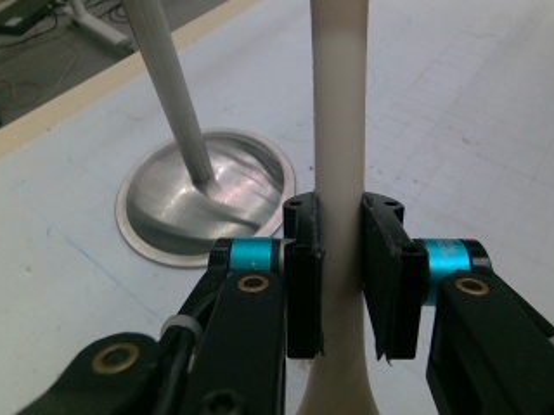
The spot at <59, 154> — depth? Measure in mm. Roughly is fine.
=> ~362 mm
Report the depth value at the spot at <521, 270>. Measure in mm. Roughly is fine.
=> ~252 mm
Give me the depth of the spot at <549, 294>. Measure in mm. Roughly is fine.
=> ~240 mm
